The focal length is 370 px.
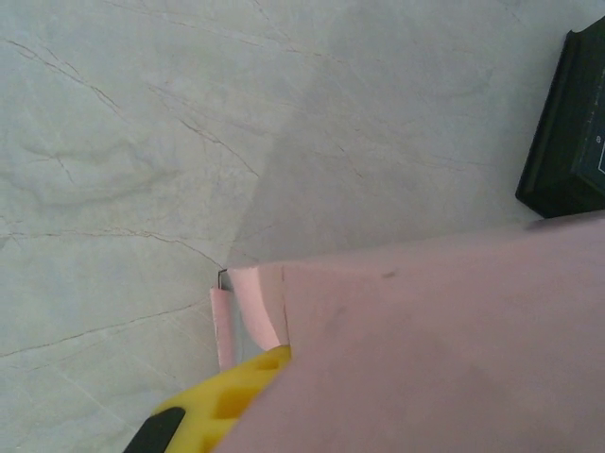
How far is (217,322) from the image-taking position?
7.10 inches

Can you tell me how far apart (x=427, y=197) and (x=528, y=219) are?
0.081 meters

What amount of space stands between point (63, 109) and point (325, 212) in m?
0.144

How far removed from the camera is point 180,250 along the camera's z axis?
0.183 m

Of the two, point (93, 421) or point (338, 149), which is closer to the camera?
point (93, 421)

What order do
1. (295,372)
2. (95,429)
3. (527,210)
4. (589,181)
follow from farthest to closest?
(527,210) → (589,181) → (95,429) → (295,372)

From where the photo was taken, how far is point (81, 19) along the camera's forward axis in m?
0.196

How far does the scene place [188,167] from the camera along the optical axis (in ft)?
0.637

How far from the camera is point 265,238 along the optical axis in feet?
0.647

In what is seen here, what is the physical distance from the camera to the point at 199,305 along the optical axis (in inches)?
7.09

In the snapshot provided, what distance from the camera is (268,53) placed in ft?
0.737

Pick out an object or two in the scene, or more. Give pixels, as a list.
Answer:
- paper box (435, 349)

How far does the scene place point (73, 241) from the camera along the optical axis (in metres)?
0.170

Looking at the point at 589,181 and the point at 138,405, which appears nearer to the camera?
the point at 138,405

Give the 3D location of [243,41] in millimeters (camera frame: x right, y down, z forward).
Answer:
(-32, -112, 221)

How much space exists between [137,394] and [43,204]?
97 millimetres

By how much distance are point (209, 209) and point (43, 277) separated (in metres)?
0.080

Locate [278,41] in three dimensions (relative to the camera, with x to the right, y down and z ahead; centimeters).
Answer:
(-1.2, -11.5, 22.9)
